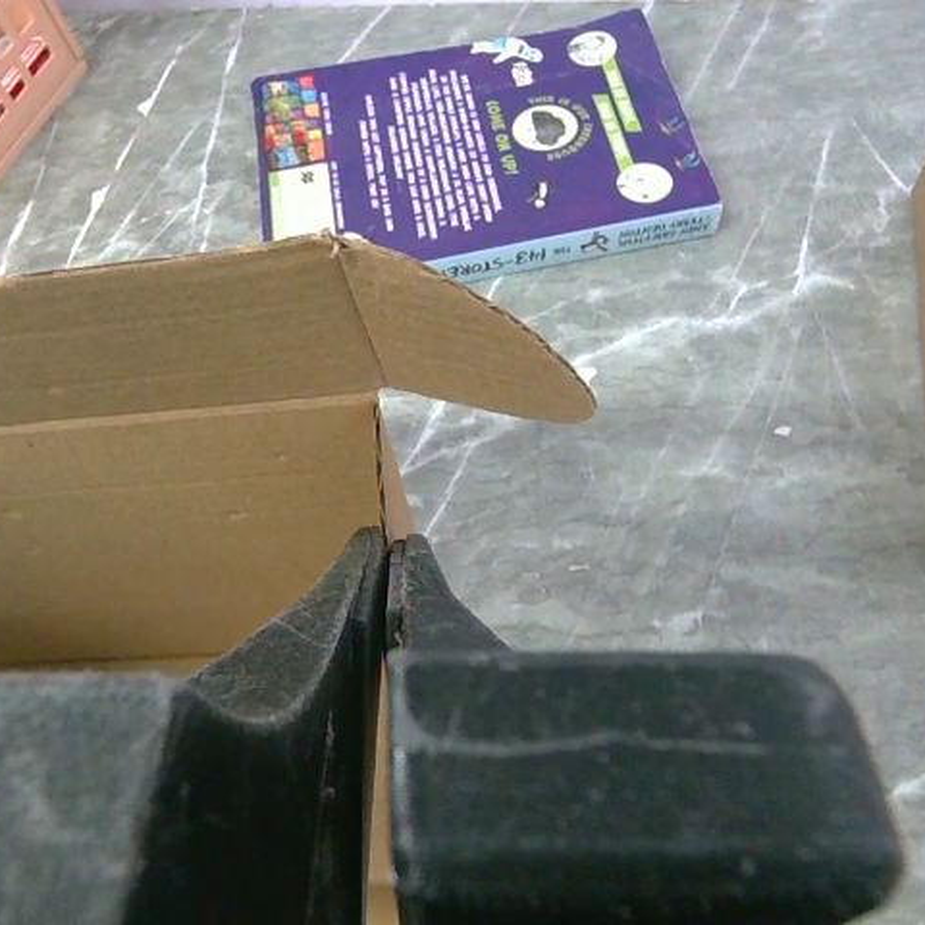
<question>The box at pixel [507, 155] — how long is it? Tell me briefly.</question>
<answer>Roughly 0.19 m at its longest.</answer>
<question>Identify the one closer to the camera: the box at pixel [507, 155] or the carton at pixel [101, 467]. Tell me briefly.</question>
<answer>Looks like the carton.</answer>
<question>If you stretched a string from the box at pixel [507, 155] straight to the carton at pixel [101, 467], how long would it be? Tell me briefly.</question>
<answer>Roughly 0.25 m in a straight line.</answer>
